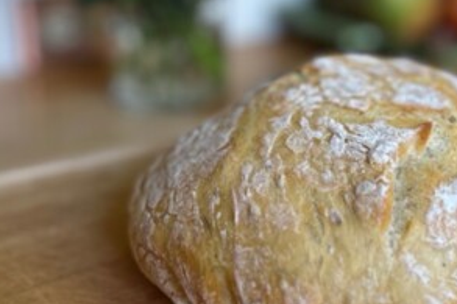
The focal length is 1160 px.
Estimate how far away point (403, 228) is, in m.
0.728
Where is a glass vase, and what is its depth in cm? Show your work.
Pixel: (164, 60)
Edges: (108, 41), (223, 81)
Size in the image = √((223 − 108)² + (81 − 41)²) = 122 px
True size ≈ 11.1 cm
Distance = focal length × true size / size in the image = 1160 × 11.1 / 122 = 105.5 cm
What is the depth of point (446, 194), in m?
0.739
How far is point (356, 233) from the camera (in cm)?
72.6
